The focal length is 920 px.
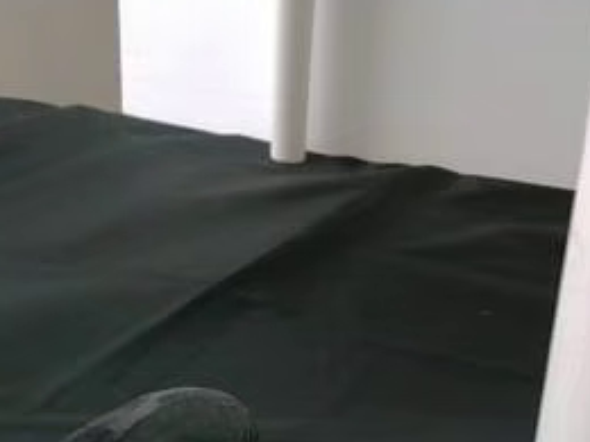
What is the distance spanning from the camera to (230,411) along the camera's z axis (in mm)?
90

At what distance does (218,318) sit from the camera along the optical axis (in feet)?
1.144

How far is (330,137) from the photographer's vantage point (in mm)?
619

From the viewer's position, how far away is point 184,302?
1.193ft
